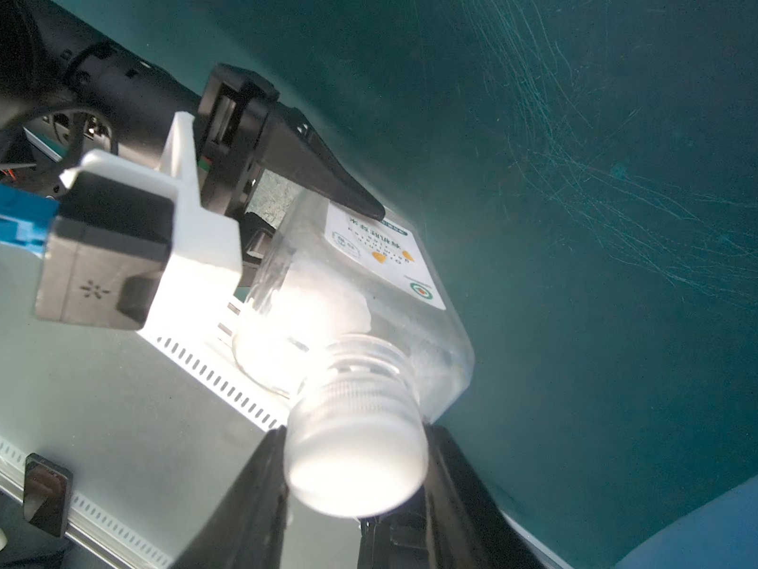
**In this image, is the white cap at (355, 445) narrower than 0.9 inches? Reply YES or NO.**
NO

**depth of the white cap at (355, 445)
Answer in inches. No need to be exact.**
3

